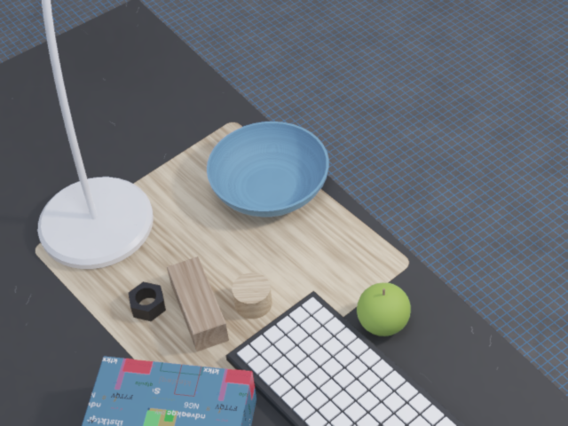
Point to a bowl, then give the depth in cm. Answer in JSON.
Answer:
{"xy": [267, 169], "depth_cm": 136.1}

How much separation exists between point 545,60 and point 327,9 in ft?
1.790

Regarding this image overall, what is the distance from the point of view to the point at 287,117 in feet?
7.781

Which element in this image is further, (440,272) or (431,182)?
(431,182)

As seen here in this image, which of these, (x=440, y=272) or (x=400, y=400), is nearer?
(x=400, y=400)

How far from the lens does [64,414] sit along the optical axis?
3.775 ft

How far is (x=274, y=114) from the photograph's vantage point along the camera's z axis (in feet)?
7.814

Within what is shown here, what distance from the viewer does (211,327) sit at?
3.832 feet

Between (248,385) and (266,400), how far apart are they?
0.188ft

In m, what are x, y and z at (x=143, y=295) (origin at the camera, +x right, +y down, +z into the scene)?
(-0.164, 0.096, 1.237)

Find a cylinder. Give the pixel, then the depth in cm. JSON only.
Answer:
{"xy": [252, 295], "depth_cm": 119.9}

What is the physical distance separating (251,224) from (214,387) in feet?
0.897

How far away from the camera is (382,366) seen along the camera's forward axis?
3.750 ft

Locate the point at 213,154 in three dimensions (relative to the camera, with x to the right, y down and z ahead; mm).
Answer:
(-89, -73, 1333)

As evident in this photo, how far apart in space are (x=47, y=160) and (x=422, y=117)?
1.135m

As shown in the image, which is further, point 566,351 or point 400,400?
point 566,351

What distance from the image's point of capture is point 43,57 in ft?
5.055

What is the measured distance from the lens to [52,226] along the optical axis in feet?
4.273

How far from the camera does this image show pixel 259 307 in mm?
1202
